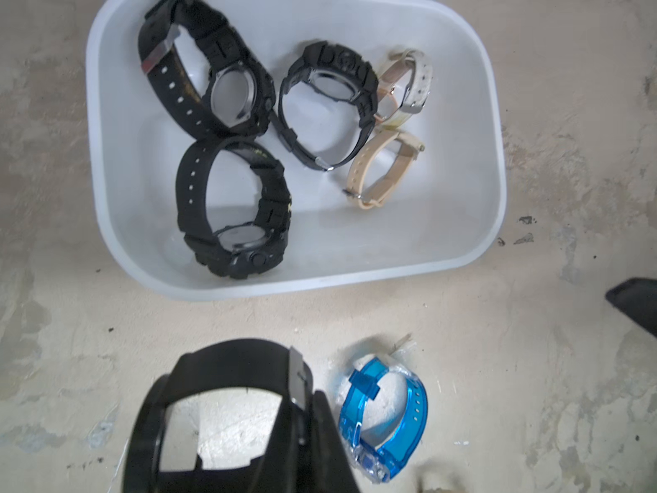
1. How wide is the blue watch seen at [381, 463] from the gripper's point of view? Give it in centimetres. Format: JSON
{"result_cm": 6.6}
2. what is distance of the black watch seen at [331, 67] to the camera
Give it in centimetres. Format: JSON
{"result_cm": 18.2}
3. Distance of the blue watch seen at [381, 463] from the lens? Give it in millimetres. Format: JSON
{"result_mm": 191}
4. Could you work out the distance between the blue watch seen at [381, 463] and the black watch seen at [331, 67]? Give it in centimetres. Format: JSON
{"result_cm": 25.0}
